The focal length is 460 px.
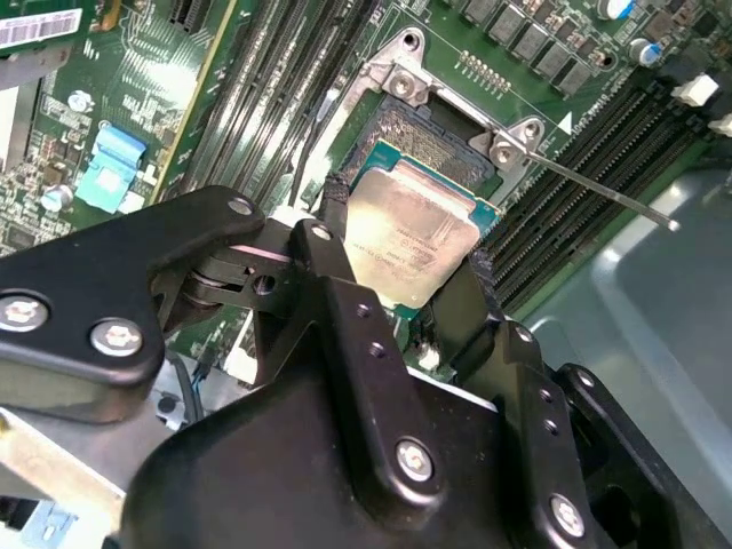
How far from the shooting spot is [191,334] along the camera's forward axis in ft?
0.770

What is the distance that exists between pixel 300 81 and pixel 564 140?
10.1cm

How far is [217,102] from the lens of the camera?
0.541 ft

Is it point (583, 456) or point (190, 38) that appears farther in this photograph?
point (190, 38)

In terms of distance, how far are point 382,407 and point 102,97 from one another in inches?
6.53

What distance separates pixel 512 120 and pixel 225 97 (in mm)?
106

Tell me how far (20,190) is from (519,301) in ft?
0.740

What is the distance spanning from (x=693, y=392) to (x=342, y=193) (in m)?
0.126

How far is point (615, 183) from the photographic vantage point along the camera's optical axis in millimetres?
178

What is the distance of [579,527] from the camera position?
6.6 centimetres

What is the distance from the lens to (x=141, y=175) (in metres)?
0.185

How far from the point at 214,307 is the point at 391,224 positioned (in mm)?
62

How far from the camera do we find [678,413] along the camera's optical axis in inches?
5.57

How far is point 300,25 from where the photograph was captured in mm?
151

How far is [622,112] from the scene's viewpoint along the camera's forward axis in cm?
16.4

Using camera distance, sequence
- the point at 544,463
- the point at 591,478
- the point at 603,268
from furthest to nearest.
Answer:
the point at 603,268
the point at 591,478
the point at 544,463

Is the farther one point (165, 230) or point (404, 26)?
point (404, 26)

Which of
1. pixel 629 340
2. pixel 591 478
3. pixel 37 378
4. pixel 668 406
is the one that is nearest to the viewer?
pixel 37 378

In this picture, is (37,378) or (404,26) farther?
(404,26)

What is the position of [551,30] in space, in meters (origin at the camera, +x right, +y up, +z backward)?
(0.063, 0.081, -0.150)

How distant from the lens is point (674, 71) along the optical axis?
0.141 meters

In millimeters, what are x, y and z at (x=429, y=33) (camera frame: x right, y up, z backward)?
(22, 81, -153)

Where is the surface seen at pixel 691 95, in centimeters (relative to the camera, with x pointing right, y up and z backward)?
(10.6, 5.7, -14.5)
